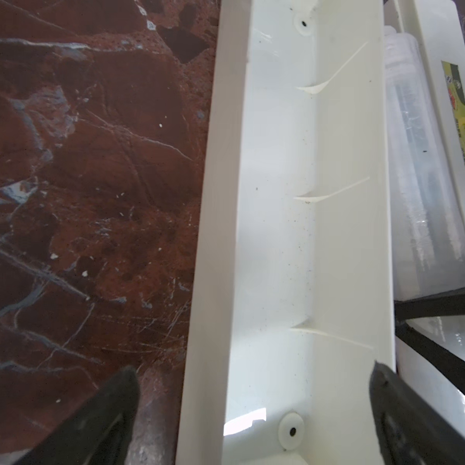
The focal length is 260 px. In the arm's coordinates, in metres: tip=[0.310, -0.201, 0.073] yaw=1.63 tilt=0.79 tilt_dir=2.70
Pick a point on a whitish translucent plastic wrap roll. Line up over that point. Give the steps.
Whitish translucent plastic wrap roll: pixel (433, 267)
Spot straight below the gripper: (205, 345)
Error right in the picture: about 0.139 m
Error up in the picture: about 0.044 m
Picture right, in the arm's axes = (cos(yaw), sin(yaw)) = (cos(1.63), sin(1.63)) = (-0.059, 0.998)
Picture up, in the arm's axes = (-sin(yaw), cos(yaw)) = (-0.998, -0.059)
Move = error right * picture right + error up * picture up = 0.139 * (-0.059, 0.998) + 0.044 * (-0.998, -0.059) = (-0.052, 0.136) m
Target = tip + move = (0.310, -0.201) + (-0.052, 0.136) = (0.258, -0.065) m
Length of the move = sqrt((-0.052)^2 + 0.136^2) = 0.146 m
Lined up already (within 0.02 m)? 0.146 >= 0.02, so no
